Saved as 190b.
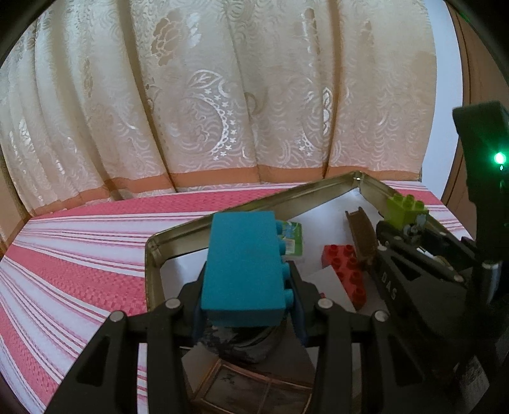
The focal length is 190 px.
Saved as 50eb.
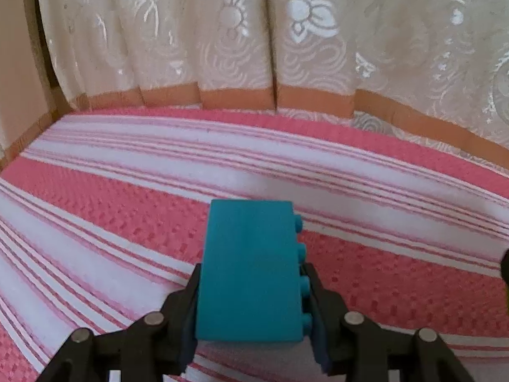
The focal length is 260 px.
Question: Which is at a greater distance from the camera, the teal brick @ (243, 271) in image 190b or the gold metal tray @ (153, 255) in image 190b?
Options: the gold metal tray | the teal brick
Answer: the gold metal tray

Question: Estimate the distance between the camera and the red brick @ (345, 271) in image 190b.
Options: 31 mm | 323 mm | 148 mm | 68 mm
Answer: 148 mm

